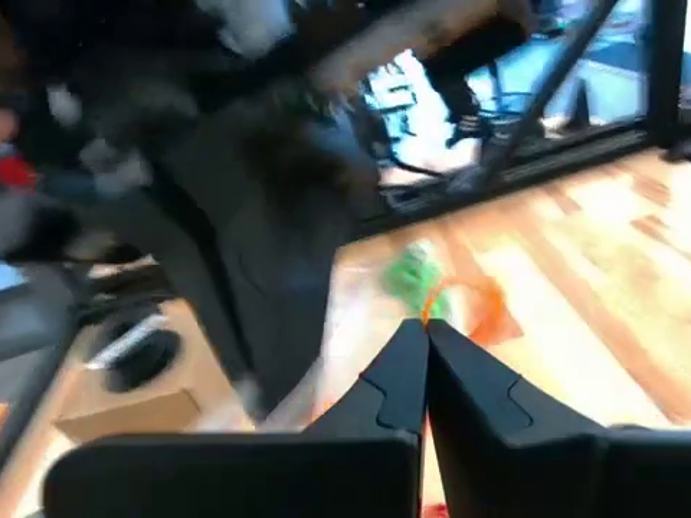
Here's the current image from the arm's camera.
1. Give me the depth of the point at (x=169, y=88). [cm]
11.7 cm
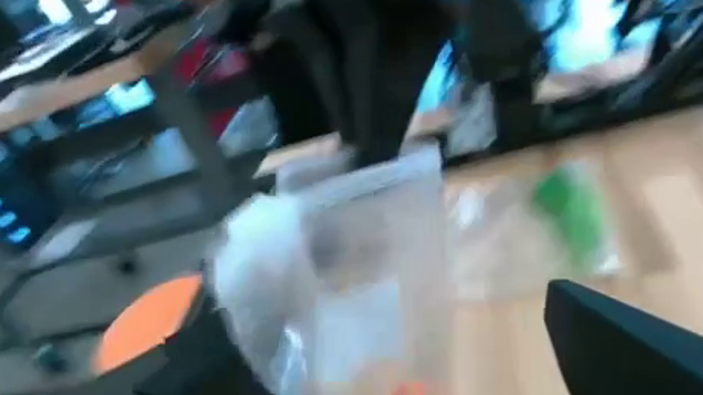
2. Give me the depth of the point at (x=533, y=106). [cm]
54.3 cm
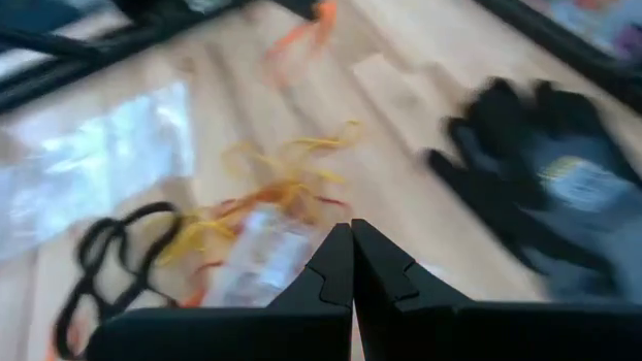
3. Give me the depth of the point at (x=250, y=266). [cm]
27.0 cm
